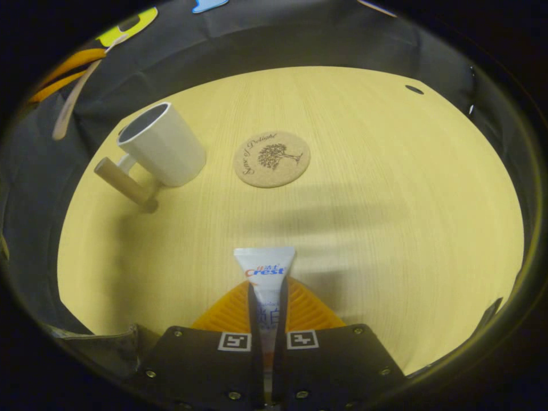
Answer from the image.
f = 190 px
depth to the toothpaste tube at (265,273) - 12.6 centimeters
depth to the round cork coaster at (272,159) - 18.3 centimeters
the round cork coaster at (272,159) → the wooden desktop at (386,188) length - 11.4 centimeters
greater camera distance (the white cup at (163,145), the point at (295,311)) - the white cup at (163,145)
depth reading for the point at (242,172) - 18.1 centimeters
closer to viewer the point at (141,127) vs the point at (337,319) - the point at (337,319)
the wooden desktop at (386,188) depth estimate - 15.4 centimeters
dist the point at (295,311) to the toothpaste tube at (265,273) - 4.4 centimeters
